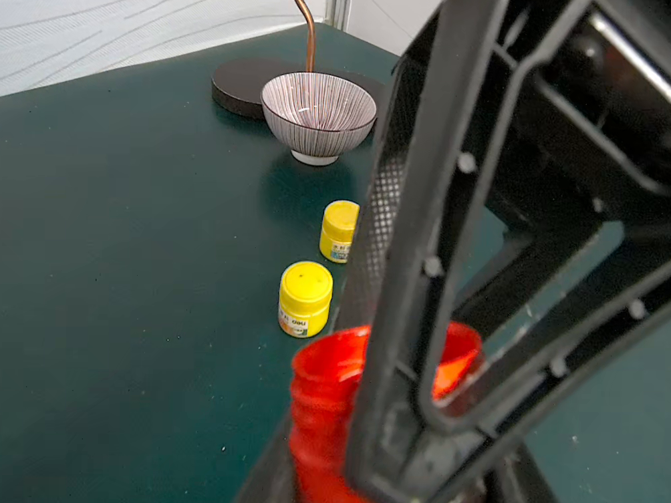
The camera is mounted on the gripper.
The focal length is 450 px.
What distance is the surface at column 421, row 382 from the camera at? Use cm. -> 7.2 cm.
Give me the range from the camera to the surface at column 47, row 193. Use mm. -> 382 mm.
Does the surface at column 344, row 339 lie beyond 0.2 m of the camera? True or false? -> False.
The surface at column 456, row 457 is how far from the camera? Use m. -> 0.076 m.
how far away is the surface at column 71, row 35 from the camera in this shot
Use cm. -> 49.1 cm.
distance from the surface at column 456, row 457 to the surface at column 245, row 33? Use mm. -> 693 mm.
